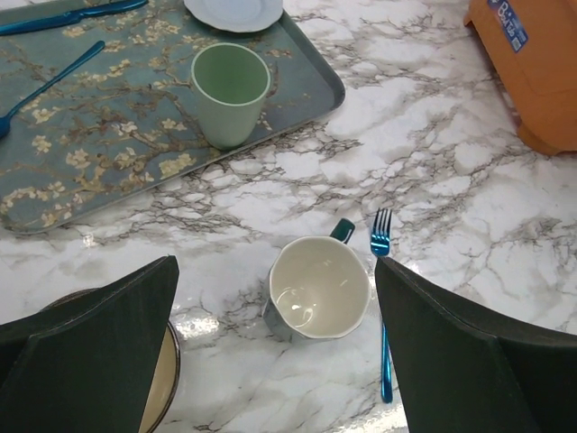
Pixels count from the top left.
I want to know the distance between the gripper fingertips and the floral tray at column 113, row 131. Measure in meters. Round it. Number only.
0.36

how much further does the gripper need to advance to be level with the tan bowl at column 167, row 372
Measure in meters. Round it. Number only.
0.01

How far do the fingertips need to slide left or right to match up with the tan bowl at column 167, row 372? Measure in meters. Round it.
0.10 to the left

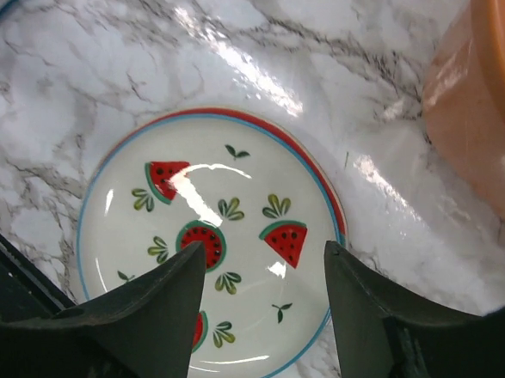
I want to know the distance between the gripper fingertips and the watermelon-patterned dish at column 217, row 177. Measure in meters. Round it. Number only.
0.12

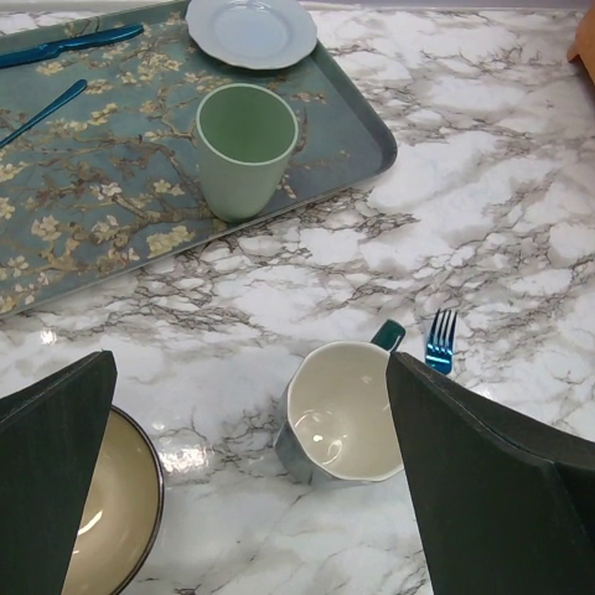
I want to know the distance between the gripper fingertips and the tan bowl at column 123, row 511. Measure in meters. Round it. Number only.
0.24

